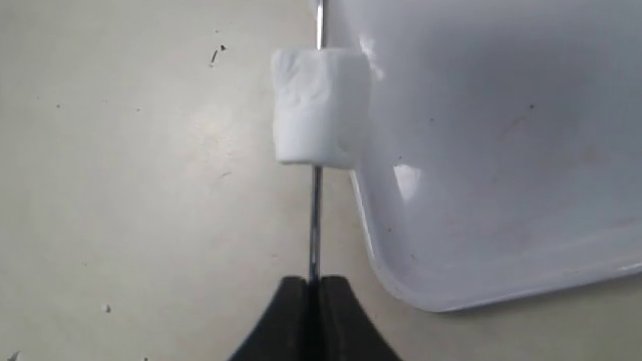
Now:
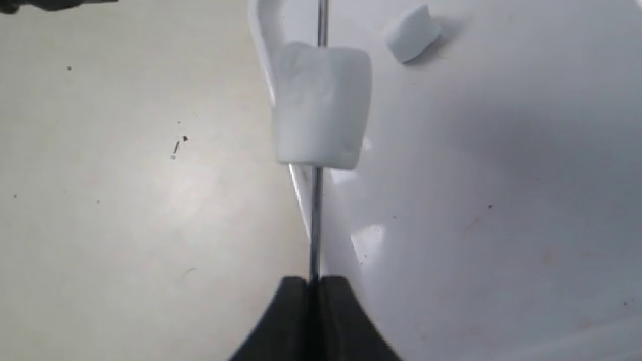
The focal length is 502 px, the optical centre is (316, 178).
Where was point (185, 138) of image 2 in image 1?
[223, 47]
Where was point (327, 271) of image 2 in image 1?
[360, 173]
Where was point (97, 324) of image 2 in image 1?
[136, 224]
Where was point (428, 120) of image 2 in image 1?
[472, 23]
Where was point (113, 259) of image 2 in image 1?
[152, 163]
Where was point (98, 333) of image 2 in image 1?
[137, 232]
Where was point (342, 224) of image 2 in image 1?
[377, 129]
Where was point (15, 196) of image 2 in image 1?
[58, 106]
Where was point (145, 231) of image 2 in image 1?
[182, 137]
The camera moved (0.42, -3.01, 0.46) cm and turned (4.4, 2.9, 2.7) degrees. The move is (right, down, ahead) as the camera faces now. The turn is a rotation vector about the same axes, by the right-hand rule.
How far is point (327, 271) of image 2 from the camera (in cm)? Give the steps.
Same point in image 1: (360, 173)
Lens distortion: small
Without the rotation = (360, 173) rotated by (-4.4, -2.9, -2.7) degrees = (335, 210)
Disparity in y = 210 - 271 = -61 px
Pixels from centre = 210 - 178 = 32 px
Depth = (focal length * move down - pixels from centre * move ahead) / disparity = (502 * (-3.01) - 32 * 0.46) / (-61) = (-1511.02 - 14.72) / (-61) = -1525.74 / (-61) = 25.0 cm
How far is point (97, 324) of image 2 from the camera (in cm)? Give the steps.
Same point in image 1: (136, 224)
Lens distortion: small
Without the rotation = (136, 224) rotated by (-4.4, -2.9, -2.7) degrees = (108, 274)
Disparity in y = 274 - 324 = -50 px
Pixels from centre = 274 - 178 = 96 px
Depth = (focal length * move down - pixels from centre * move ahead) / disparity = (502 * (-3.01) - 96 * 0.46) / (-50) = (-1511.02 - 44.16) / (-50) = -1555.18 / (-50) = 31.1 cm
